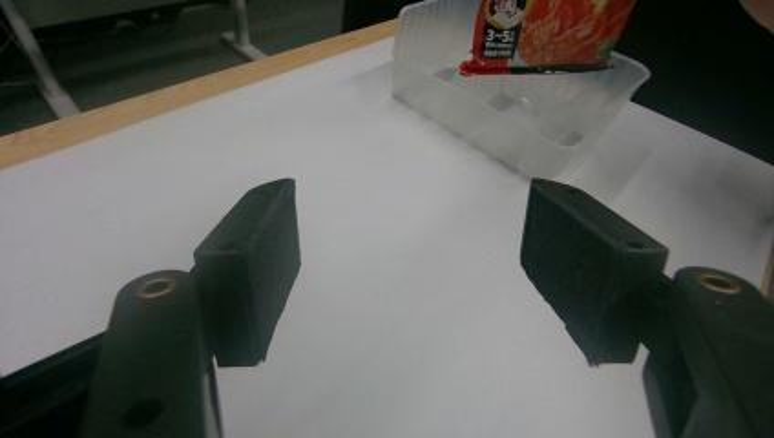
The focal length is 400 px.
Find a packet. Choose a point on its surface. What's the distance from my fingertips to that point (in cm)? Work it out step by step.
Where the fingertips would meet: at (404, 202), depth: about 10.8 cm
Packet: at (535, 35), depth: about 36.6 cm
Forward = object depth - fingertip depth = 36.6 - 10.8 = 25.8 cm
Right of the fingertips: about 13.3 cm
Down from the fingertips: about -16.6 cm
Straight-line distance = sqrt(forward^2 + right^2 + down^2) = sqrt(25.8^2 + 13.3^2 + (-16.6)^2) = 33.4 cm
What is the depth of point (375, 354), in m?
0.253
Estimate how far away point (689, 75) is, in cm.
53.4
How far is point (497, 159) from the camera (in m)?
0.409
